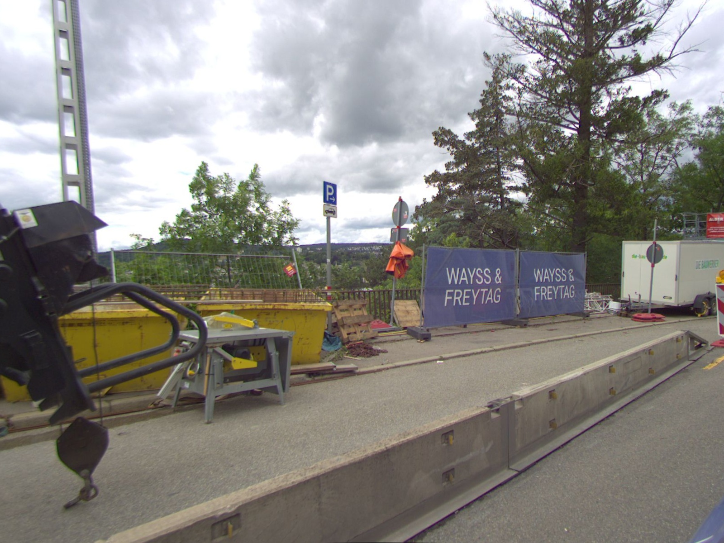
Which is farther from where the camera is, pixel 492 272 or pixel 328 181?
pixel 492 272

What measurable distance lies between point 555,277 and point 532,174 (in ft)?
23.1

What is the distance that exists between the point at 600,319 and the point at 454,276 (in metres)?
5.80

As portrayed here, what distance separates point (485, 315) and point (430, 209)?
24.8ft

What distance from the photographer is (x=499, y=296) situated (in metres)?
11.4

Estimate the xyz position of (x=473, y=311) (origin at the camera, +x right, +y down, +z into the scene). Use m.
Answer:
(2.74, 0.95, 10.83)

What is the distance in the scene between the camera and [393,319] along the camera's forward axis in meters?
10.6

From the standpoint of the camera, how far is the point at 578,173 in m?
17.1

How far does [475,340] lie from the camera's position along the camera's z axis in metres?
9.41

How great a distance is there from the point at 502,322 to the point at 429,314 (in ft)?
9.82

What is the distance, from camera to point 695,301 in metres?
14.5

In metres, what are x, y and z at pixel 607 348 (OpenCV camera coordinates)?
(4.79, 1.44, 8.53)

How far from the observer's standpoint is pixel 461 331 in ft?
34.4

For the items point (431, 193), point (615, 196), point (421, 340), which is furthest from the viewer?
point (431, 193)

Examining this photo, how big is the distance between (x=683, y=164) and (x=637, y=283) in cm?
1224

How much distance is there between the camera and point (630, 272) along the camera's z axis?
1529 centimetres

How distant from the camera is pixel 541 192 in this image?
17757mm

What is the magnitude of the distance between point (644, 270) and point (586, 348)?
8.28 m

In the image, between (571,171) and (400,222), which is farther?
(571,171)

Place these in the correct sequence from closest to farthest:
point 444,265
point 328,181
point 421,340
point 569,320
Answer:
point 328,181 → point 421,340 → point 444,265 → point 569,320

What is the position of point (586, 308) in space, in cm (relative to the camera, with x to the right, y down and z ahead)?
(711, 114, 1388)

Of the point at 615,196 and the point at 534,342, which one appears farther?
the point at 615,196

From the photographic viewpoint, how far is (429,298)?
32.7 feet
